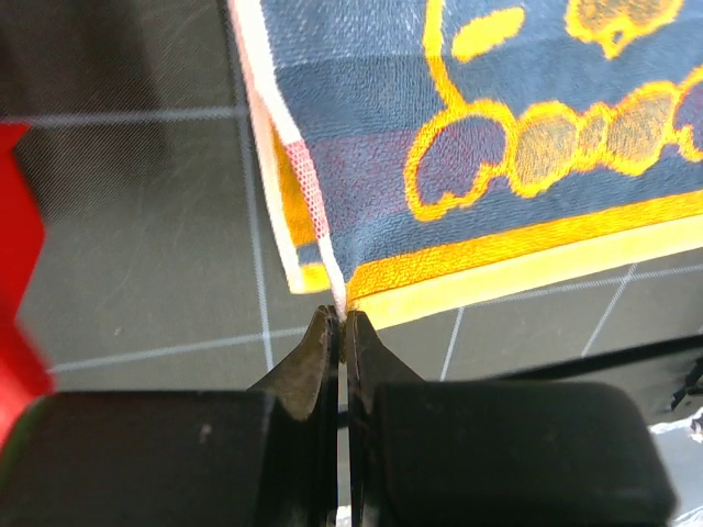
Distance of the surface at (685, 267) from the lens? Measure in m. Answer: approximately 0.27 m
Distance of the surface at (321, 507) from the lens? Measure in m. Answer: approximately 0.07 m
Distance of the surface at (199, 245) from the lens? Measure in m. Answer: approximately 0.17 m
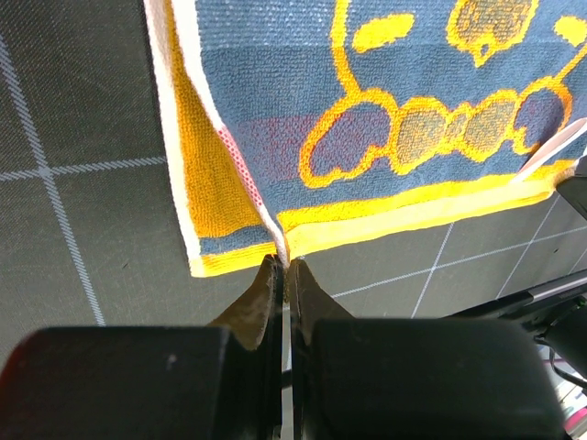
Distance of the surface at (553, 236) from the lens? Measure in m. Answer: approximately 0.31 m
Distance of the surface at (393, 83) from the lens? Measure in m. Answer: approximately 0.15 m
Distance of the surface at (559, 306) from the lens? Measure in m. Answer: approximately 0.39 m
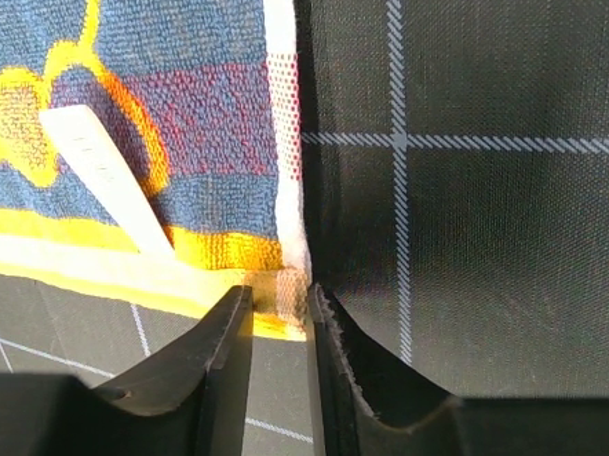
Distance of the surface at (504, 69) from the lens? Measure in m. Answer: approximately 0.11 m
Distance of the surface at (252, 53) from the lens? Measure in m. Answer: approximately 0.12 m
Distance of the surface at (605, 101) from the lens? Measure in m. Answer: approximately 0.10 m
